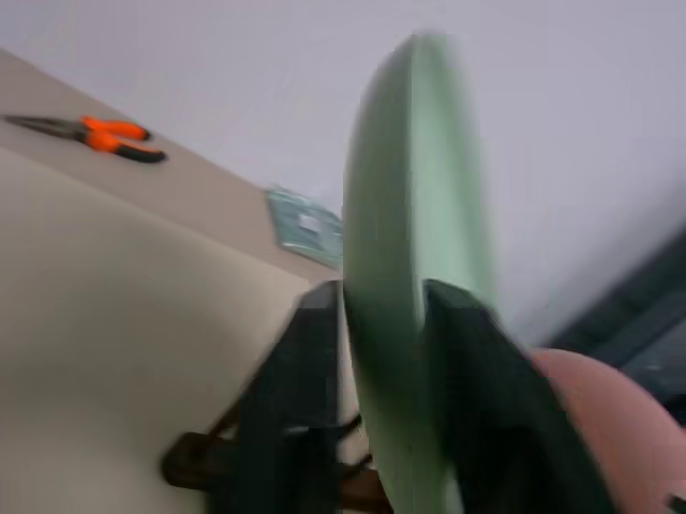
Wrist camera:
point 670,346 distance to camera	35 inches
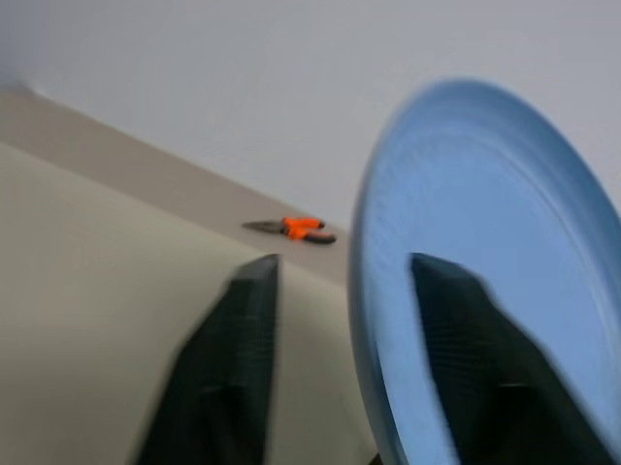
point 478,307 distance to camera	3 inches
